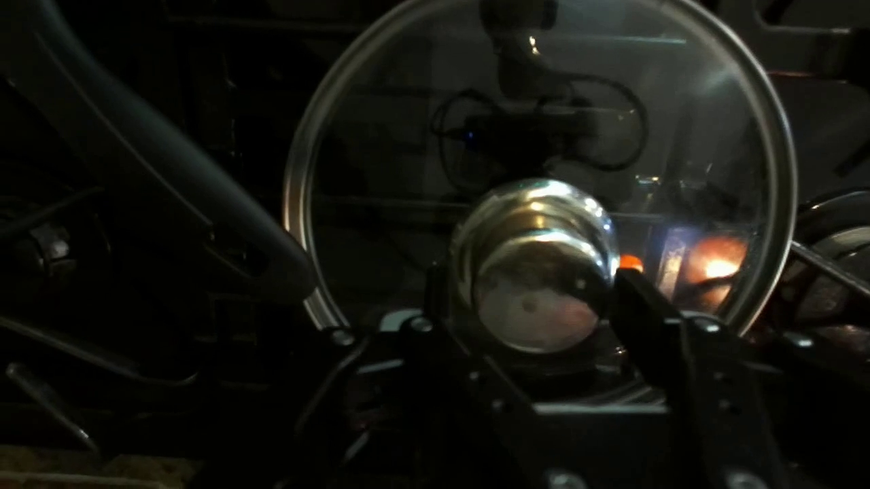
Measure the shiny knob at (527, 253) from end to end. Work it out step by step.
Actual span ≈ 5.4 cm
Edges: (473, 207), (601, 316)
Span in the image = √((601 - 473)² + (316 - 207)²) = 168 px
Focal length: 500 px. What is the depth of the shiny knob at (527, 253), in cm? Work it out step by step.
Distance from the camera = focal length × actual span / span in the image = 500 × 5.4 / 168 = 16.1 cm
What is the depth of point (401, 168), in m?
0.220
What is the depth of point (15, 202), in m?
0.263
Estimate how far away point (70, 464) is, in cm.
36.4
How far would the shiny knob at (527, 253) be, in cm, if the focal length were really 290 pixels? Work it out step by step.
Distance from the camera = focal length × actual span / span in the image = 290 × 5.4 / 168 = 9.3 cm
